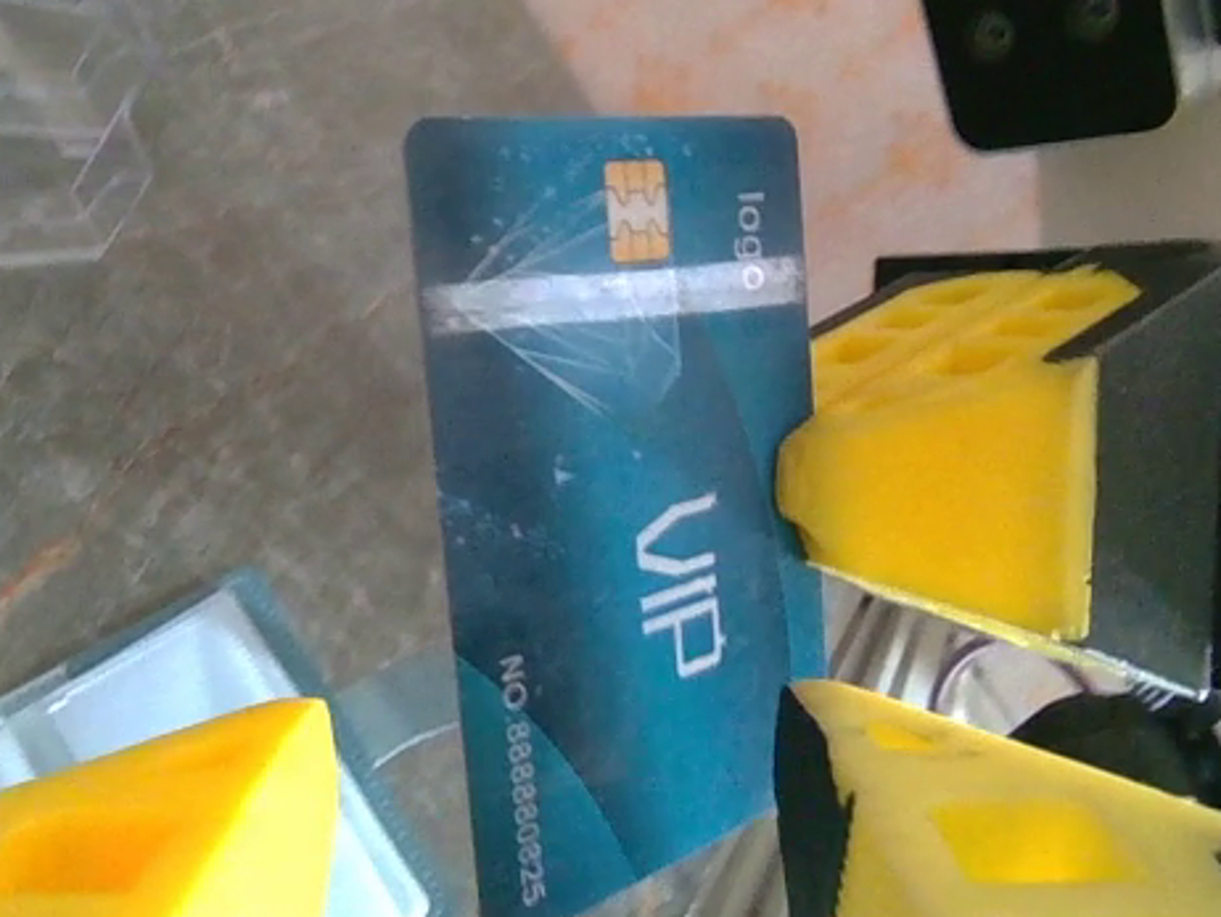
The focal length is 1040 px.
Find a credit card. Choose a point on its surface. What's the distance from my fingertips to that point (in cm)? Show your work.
Where the fingertips would meet: pixel (563, 741), depth ≈ 9.4 cm
Credit card: pixel (606, 262), depth ≈ 11.0 cm
Forward = object depth - fingertip depth = 11.0 - 9.4 = 1.6 cm
Right of the fingertips ≈ 0.5 cm
Down from the fingertips ≈ -4.5 cm
Straight-line distance = √(forward² + right² + down²) = √(1.6² + 0.5² + (-4.5)²) = 4.8 cm
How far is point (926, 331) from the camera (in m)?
0.148
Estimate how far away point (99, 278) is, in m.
0.293
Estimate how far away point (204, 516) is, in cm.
27.8
